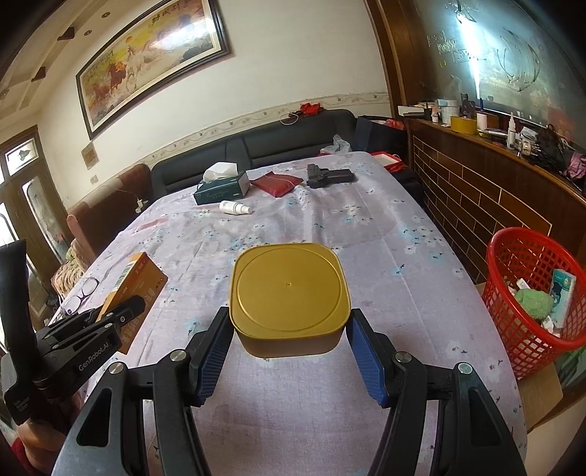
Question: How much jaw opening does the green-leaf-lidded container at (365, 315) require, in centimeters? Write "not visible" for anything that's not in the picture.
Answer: not visible

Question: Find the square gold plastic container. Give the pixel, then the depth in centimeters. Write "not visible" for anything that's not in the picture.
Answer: (289, 289), 11.9 cm

